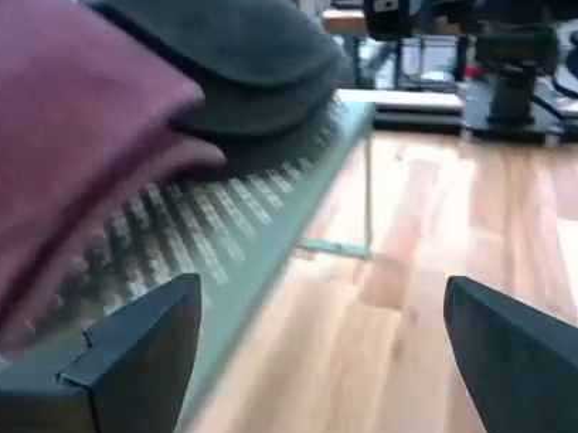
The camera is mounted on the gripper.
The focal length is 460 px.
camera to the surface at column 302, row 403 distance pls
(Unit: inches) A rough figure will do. The surface at column 302, row 403 sits about 12 in away.
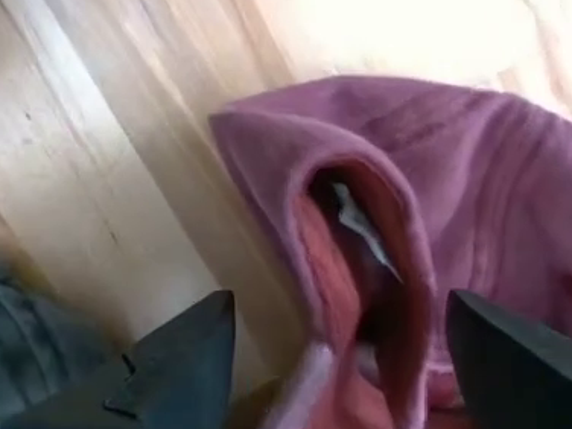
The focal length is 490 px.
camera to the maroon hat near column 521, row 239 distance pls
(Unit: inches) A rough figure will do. The maroon hat near column 521, row 239 sits about 7 in away.
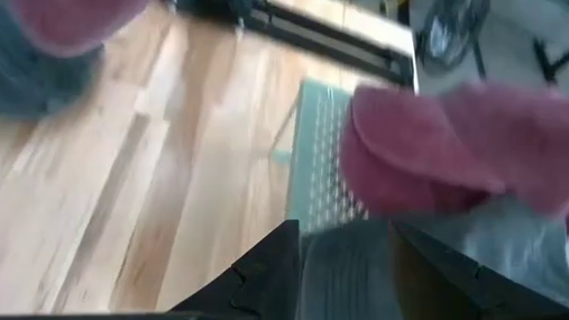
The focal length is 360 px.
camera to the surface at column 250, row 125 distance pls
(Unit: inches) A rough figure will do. The surface at column 250, row 125 sits about 21 in away.
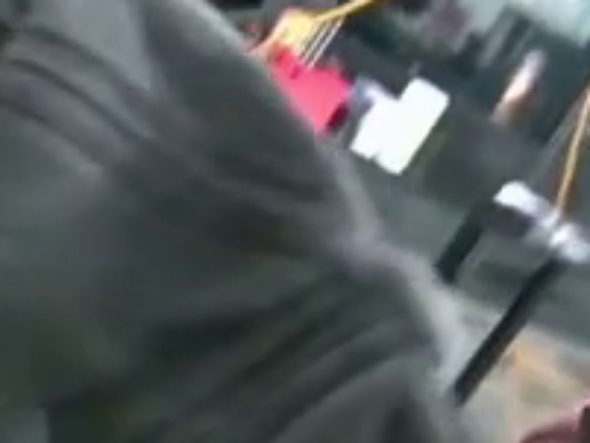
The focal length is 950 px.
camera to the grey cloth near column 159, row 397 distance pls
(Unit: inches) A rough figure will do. The grey cloth near column 159, row 397 sits about 5 in away.
